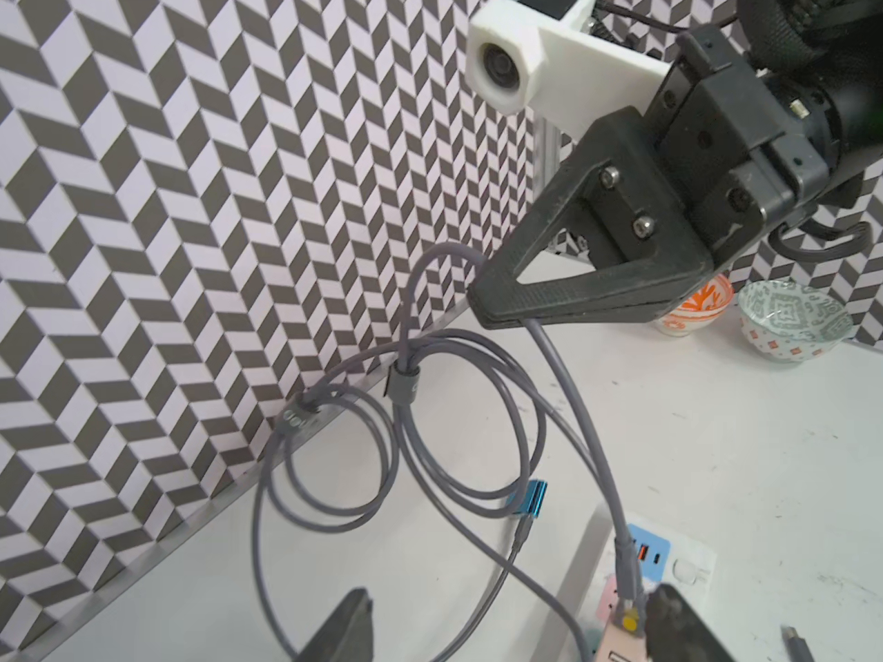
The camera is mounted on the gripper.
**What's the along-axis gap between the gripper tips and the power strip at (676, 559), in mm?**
Estimated 181 millimeters.

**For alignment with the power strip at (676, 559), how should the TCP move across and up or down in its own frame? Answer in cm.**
The gripper should go 14.1 centimeters to the right and 21.2 centimeters down.

